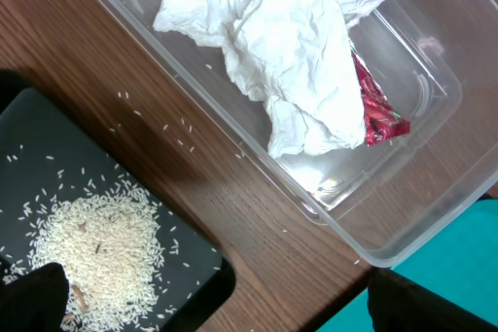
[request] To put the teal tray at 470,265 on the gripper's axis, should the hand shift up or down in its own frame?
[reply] down
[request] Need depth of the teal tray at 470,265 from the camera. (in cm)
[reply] 32.5 centimetres
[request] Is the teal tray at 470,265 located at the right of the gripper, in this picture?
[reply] yes
